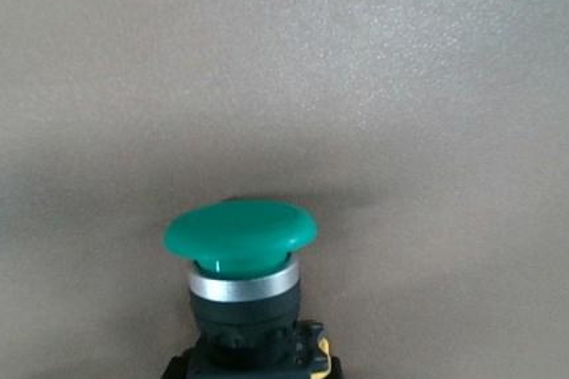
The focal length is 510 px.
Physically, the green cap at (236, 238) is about 3.8 cm in length.
